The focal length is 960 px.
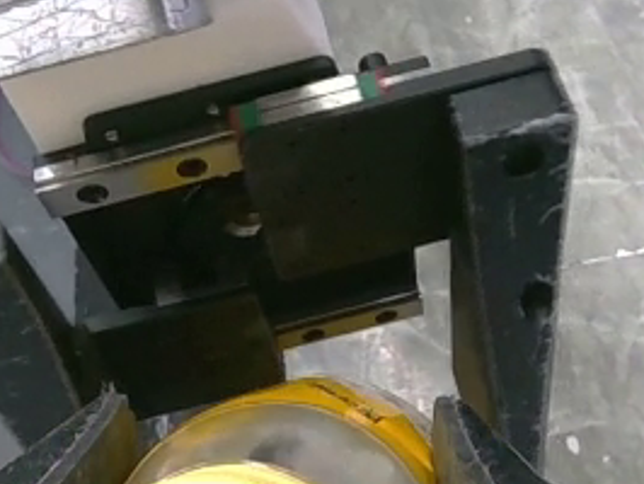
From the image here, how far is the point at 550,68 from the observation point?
0.575ft

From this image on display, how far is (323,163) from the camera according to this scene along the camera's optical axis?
181 millimetres

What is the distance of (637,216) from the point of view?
1.470 ft

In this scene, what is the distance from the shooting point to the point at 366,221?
7.71 inches

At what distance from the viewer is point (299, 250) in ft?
0.651

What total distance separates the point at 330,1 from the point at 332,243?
0.380 metres

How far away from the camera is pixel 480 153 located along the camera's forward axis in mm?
169

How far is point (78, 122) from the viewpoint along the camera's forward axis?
17.9 cm

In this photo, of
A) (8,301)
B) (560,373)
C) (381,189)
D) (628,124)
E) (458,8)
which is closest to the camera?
(8,301)

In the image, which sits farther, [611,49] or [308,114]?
[611,49]

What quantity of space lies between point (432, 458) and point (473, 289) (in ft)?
0.201

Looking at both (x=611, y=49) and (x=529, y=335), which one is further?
(x=611, y=49)

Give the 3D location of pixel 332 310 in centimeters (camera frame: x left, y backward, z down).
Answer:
(-0.3, -24.3, 1.8)

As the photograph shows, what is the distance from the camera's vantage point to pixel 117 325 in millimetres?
210

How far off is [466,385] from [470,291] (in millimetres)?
32

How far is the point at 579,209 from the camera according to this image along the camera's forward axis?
0.458 meters

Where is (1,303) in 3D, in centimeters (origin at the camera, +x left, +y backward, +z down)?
(5.7, -16.9, 1.1)

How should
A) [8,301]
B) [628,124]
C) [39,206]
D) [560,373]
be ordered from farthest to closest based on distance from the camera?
[39,206], [628,124], [560,373], [8,301]

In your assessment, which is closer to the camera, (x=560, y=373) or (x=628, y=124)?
(x=560, y=373)

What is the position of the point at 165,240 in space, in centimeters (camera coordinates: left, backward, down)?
(3.5, -21.1, 0.0)

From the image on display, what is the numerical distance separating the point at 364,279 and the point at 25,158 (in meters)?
0.393

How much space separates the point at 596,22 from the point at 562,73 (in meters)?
0.033

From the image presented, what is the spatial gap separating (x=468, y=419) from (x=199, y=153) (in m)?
0.078
